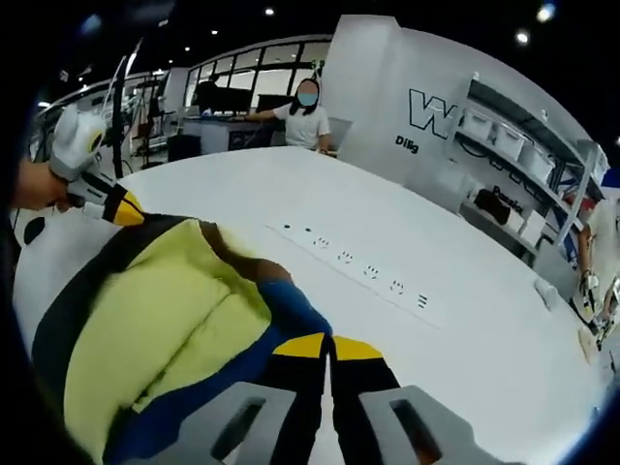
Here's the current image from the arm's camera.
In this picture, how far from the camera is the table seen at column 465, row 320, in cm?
23.2 cm
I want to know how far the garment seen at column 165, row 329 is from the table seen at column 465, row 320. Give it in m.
0.360 m
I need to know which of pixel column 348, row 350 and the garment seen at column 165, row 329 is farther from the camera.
the garment seen at column 165, row 329
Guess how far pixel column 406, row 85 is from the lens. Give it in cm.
167.9 cm
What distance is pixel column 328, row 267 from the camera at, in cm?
26.3 cm
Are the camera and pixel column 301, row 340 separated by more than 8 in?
no
